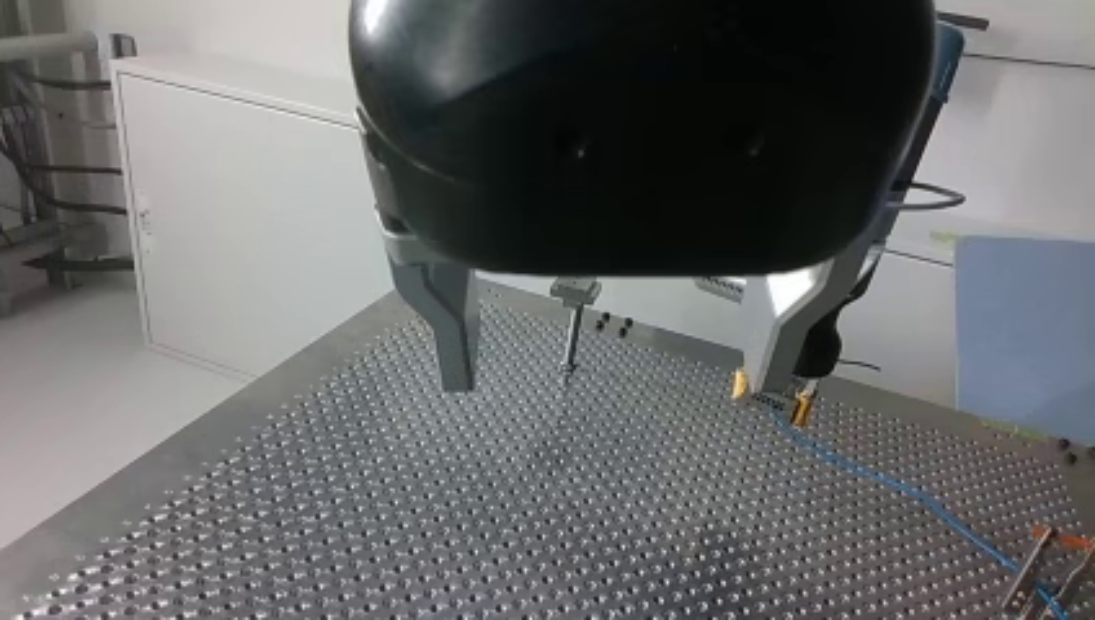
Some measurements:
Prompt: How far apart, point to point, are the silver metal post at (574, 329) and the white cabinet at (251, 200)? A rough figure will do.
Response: My estimate is 1136 millimetres.

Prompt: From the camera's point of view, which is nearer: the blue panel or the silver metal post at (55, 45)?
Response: It's the blue panel.

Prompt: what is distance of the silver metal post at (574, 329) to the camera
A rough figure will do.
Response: Roughly 834 millimetres.

